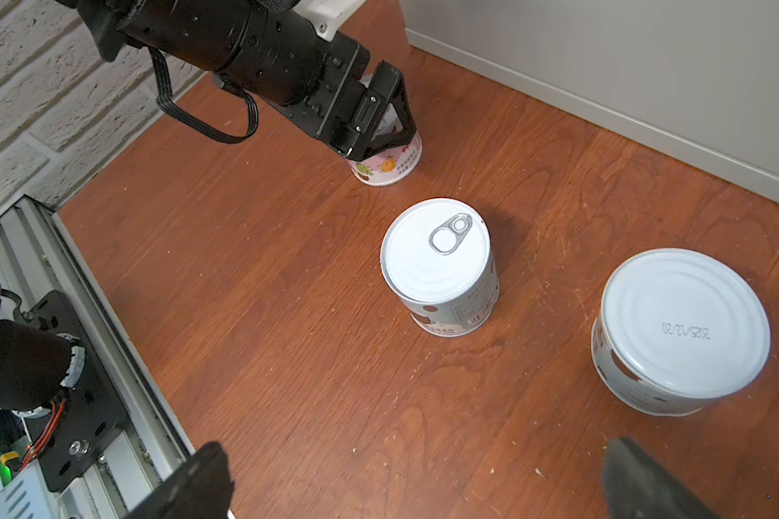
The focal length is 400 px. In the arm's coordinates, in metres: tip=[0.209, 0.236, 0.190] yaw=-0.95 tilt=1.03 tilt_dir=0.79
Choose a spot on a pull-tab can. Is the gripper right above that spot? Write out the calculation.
Pull-tab can: at (439, 268)
Spot straight below the gripper: (493, 477)
Offset right in the image ≈ -0.018 m
Offset up in the image ≈ 0.111 m
Image right, in the arm's axes = (cos(yaw), sin(yaw)) = (cos(-0.95), sin(-0.95)) = (0.582, -0.813)
Image up, in the arm's axes = (-sin(yaw), cos(yaw)) = (0.813, 0.582)
Move = offset right * image right + offset up * image up = -0.018 * (0.582, -0.813) + 0.111 * (0.813, 0.582) = (0.080, 0.079) m
Target = tip + move = (0.209, 0.236) + (0.080, 0.079) = (0.289, 0.315) m
Length of the move = sqrt(0.080^2 + 0.079^2) = 0.112 m
Lined up (within 0.02 m)? 0.112 >= 0.02, so no
